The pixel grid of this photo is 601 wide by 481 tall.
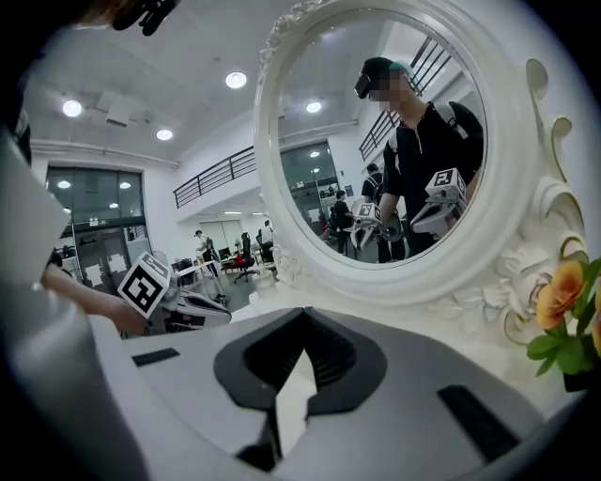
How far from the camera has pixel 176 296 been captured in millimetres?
188

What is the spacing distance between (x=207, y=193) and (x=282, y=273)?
5.338m

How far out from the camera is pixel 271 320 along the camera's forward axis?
82 millimetres

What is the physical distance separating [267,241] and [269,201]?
10.490 feet

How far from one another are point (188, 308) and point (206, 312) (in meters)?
0.031

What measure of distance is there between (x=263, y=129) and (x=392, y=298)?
0.522m

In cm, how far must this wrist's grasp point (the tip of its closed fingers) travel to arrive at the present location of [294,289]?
35.5

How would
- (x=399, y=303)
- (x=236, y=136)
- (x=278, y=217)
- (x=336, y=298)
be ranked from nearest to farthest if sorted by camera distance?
(x=399, y=303), (x=336, y=298), (x=278, y=217), (x=236, y=136)

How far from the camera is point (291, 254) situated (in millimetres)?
379

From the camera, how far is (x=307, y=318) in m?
0.095

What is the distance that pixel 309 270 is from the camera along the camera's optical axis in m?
0.323

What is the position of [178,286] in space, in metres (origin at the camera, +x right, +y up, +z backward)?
(-0.231, -0.086, -0.208)

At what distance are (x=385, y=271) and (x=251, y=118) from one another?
17.741ft

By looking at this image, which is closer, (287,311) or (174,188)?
(287,311)

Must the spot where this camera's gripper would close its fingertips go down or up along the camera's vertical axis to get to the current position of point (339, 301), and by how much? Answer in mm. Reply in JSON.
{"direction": "down", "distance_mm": 82}

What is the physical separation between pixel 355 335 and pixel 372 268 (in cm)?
19.4

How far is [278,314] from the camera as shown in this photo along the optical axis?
9.3 centimetres

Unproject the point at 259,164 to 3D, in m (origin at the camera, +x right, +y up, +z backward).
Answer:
(-0.133, 0.229, -0.396)

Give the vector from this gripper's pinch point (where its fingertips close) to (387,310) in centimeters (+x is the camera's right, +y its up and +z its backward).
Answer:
(14.7, -6.5, -9.7)

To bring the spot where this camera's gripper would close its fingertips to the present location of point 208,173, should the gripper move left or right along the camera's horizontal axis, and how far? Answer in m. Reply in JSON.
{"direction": "left", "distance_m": 3.315}

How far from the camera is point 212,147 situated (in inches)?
155.06

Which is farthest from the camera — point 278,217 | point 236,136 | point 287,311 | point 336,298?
point 236,136

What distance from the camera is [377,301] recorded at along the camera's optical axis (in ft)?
0.656

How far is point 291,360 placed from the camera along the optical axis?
8.4 cm

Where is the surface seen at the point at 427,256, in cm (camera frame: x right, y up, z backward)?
(15.8, -2.2, -14.7)

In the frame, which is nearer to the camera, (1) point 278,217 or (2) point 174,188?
(1) point 278,217

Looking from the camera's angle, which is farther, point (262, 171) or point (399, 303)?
point (262, 171)
